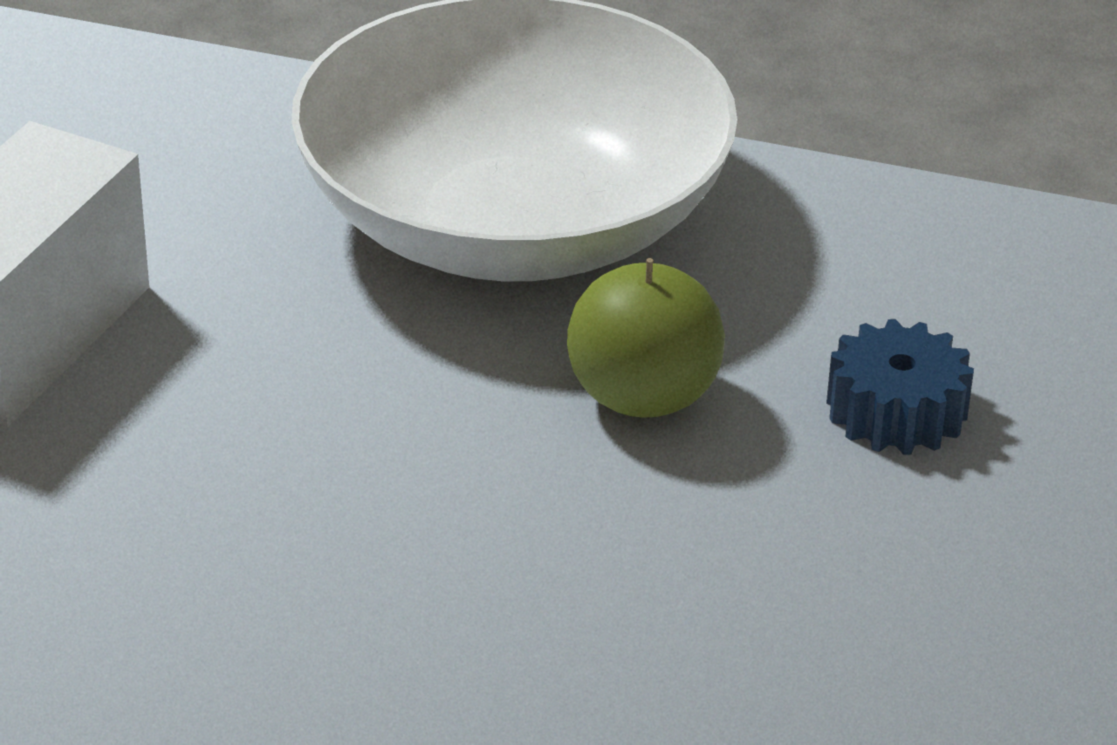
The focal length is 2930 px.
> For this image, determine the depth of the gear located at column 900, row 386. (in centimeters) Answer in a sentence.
From where the picture was taken, the gear located at column 900, row 386 is about 111 centimetres away.
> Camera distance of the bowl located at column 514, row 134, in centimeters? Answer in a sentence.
In camera coordinates, the bowl located at column 514, row 134 has a depth of 127 centimetres.
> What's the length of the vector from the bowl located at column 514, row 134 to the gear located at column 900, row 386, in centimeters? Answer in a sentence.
As the crow flies, the bowl located at column 514, row 134 to the gear located at column 900, row 386 is 24 centimetres.
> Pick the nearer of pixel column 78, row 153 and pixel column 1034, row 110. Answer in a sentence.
Of pixel column 78, row 153 and pixel column 1034, row 110, nearest the camera position is pixel column 78, row 153.
